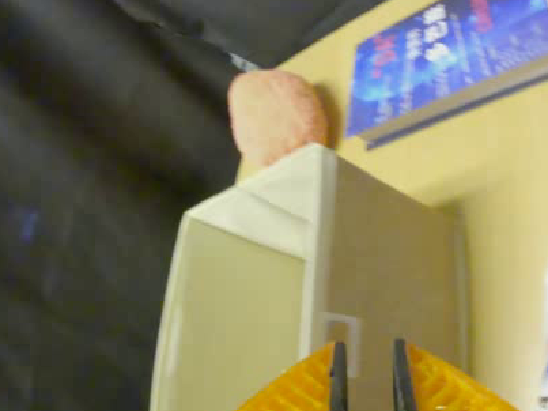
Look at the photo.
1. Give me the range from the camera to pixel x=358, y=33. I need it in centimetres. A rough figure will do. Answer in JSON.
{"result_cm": 66}
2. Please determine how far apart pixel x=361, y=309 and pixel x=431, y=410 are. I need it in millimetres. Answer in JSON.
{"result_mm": 159}
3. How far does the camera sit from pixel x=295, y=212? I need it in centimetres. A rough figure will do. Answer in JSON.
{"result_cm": 38}
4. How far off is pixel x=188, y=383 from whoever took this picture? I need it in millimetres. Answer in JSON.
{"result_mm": 363}
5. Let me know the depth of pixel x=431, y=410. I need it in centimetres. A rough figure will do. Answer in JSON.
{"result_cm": 9}
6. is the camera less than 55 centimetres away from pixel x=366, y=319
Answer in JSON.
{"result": true}
